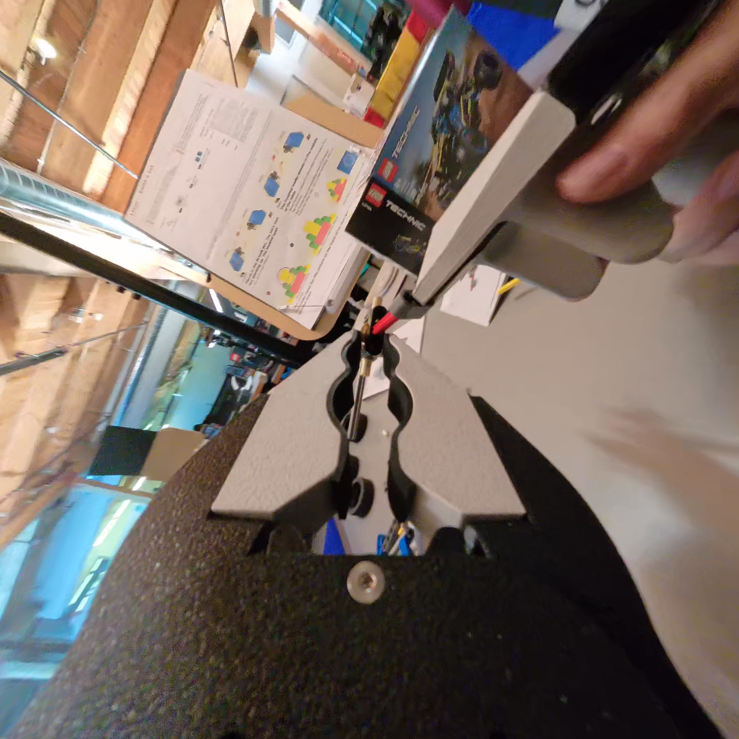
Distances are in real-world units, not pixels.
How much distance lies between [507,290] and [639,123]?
188mm

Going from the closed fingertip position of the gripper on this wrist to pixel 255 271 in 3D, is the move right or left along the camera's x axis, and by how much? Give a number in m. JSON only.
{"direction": "left", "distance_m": 0.188}

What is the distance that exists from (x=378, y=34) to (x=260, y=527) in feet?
9.064

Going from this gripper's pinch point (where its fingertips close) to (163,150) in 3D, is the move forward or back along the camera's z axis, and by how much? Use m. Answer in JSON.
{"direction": "forward", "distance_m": 0.391}

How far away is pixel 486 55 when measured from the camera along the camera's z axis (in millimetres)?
354

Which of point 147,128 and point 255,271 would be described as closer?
point 255,271

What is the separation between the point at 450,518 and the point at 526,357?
0.206m

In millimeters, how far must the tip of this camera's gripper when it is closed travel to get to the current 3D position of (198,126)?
615

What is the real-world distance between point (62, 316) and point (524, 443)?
640.7 centimetres

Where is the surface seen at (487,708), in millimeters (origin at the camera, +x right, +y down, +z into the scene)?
(15, 42, 38)

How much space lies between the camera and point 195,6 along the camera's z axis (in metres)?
4.101

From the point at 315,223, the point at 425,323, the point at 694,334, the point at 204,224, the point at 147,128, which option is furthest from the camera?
the point at 147,128

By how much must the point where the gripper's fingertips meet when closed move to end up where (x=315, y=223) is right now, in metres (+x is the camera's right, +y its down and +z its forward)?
(-0.086, -0.215, 0.337)

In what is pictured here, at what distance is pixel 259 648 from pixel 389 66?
2248 mm

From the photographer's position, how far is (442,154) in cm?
37.6

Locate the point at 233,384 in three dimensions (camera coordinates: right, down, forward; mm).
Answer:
(-1074, 117, 2447)

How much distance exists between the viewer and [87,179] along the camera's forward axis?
340.5cm

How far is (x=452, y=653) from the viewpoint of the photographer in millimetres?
43

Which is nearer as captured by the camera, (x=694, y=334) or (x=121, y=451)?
(x=694, y=334)

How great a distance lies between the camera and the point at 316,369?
0.356ft

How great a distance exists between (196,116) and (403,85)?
152.7 centimetres

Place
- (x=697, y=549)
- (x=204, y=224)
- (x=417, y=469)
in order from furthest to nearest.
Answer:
(x=204, y=224) > (x=697, y=549) > (x=417, y=469)

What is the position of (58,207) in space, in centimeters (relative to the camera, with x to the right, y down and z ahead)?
(-261.3, -135.9, 260.4)

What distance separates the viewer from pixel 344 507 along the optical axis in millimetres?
370

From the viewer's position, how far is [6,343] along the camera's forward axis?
353.5 centimetres

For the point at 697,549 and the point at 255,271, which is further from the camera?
the point at 255,271

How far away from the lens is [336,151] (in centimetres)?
47.7
